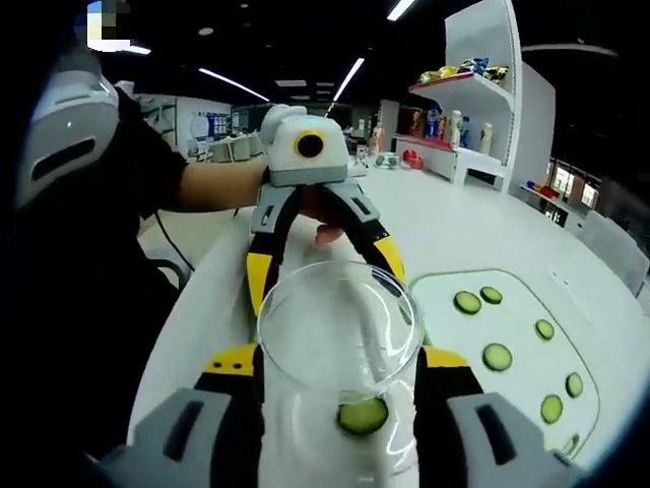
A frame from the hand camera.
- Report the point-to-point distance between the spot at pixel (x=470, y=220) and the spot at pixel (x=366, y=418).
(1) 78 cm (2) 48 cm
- 2
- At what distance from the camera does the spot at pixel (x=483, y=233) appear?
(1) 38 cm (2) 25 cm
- 1
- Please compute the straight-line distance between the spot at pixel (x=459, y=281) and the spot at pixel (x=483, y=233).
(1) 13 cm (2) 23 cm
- 2
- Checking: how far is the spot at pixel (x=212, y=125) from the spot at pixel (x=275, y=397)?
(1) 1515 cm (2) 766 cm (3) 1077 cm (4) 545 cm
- 2
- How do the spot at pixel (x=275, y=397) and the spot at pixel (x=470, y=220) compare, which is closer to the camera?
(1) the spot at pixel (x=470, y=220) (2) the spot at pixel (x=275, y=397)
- 2
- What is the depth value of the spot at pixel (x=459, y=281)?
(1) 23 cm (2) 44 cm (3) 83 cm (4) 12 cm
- 1
